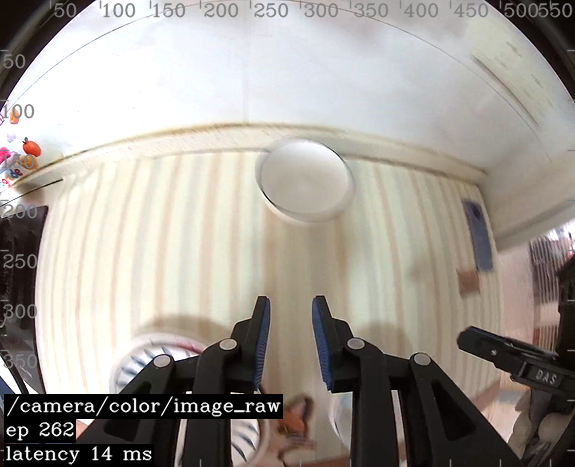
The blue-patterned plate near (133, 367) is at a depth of 18.1 centimetres.
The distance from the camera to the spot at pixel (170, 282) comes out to 25.4 centimetres.
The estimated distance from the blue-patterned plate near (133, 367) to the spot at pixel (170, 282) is 12.4 centimetres.
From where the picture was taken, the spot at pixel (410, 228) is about 33.2 centimetres away.
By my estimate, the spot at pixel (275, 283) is 27.5 centimetres from the camera.
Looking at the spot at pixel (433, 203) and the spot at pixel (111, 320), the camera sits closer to the spot at pixel (111, 320).
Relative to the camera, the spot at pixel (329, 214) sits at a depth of 30.1 centimetres.
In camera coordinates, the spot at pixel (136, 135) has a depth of 26.6 centimetres.
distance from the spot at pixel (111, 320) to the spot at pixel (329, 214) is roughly 34.7 centimetres
